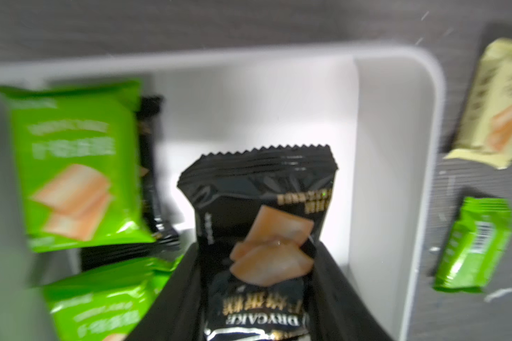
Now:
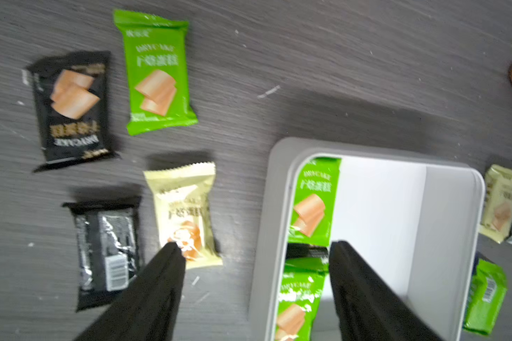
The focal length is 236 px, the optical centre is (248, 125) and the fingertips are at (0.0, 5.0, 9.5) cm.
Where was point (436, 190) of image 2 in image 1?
[374, 103]
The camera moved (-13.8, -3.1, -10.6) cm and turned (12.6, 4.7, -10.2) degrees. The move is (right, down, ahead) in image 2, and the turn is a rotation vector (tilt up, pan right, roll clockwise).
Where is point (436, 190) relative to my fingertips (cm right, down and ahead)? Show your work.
Same point in image 1: (374, 103)
Lens distortion: small
Without the rotation = (374, 103) rotated by (-12.6, -4.7, 10.2) degrees = (349, 175)
Parallax in x = 349 - 436 = -87 px
Pixels from centre = 349 - 248 = 101 px
Depth = (focal length * move right - pixels from centre * move ahead) / parallax = (236 * (-13.8) - 101 * (-10.6)) / (-87) = (-3256.8 - (-1070.6)) / (-87) = -2186.2 / (-87) = 25.1 cm
Right of the camera ~ 20.0 cm
Down from the camera ~ 6.5 cm
From the fingertips = (right, down, depth) - fingertips = (20.0, 6.5, 25.1) - (0.0, 5.0, 9.5) = (20.0, 1.5, 15.6) cm
Between the fingers? no
